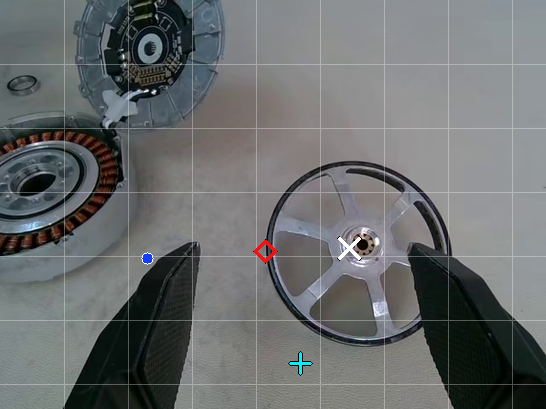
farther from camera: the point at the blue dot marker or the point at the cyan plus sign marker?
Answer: the point at the blue dot marker
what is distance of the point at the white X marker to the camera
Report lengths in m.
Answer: approximately 0.138 meters
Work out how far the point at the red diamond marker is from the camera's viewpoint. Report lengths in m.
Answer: approximately 0.164 meters
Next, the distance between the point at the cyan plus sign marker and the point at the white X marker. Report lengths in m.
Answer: approximately 0.051 meters
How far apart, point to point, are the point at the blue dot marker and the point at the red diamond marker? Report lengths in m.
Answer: approximately 0.058 meters
